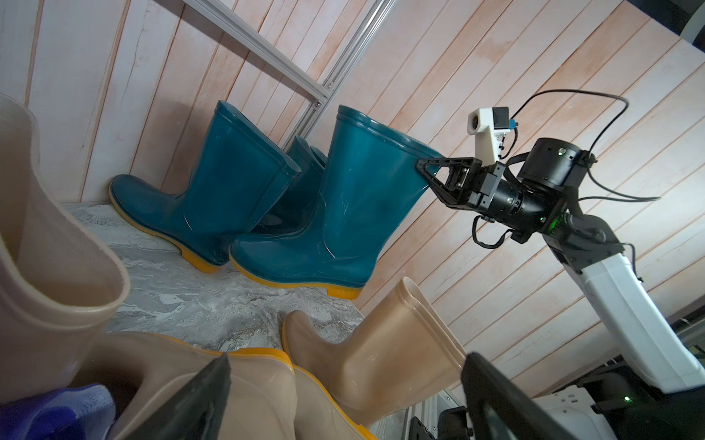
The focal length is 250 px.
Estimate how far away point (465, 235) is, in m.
0.700
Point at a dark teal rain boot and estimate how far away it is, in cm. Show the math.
Location: (243, 175)
Opposite edges: (156, 235), (256, 127)
Apparent size = √((256 - 156)² + (235 - 127)²) = 147 px
Actual size ≈ 26.0 cm
Distance = focal length × actual size / apparent size = 250 × 26.0 / 147 = 44.2 cm
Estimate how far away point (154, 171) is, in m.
0.505
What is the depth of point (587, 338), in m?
0.644
